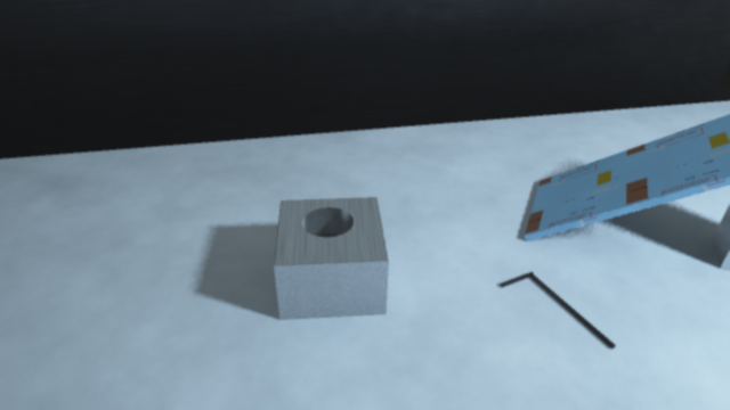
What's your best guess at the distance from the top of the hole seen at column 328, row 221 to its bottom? 2.2 centimetres
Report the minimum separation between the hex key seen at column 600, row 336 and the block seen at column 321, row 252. 8.0 centimetres
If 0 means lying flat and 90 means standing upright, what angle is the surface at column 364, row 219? 0 degrees
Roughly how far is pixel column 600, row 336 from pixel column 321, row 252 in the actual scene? 17.5 centimetres
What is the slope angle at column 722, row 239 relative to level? 90 degrees
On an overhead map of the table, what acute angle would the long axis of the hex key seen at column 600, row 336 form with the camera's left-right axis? 63 degrees
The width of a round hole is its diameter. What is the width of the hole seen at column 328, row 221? 3.3 centimetres
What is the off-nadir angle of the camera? 56 degrees
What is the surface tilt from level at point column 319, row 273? 90 degrees
